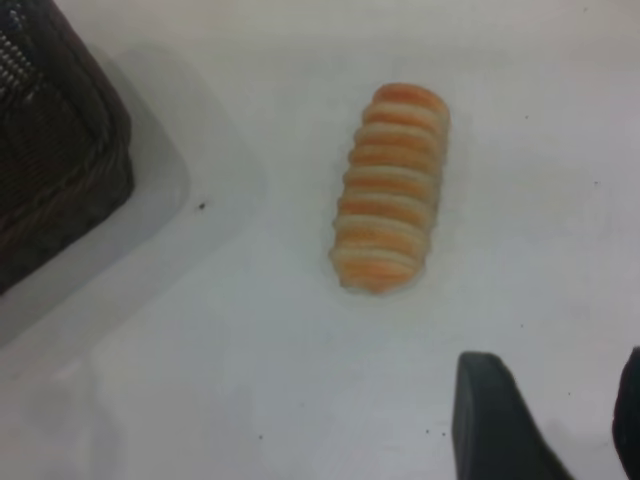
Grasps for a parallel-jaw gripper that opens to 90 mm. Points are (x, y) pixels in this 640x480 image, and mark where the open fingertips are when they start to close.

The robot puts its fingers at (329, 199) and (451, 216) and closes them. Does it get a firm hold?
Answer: Yes

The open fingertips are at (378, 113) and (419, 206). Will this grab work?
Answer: No

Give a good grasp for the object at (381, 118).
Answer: [[330, 185], [455, 199]]

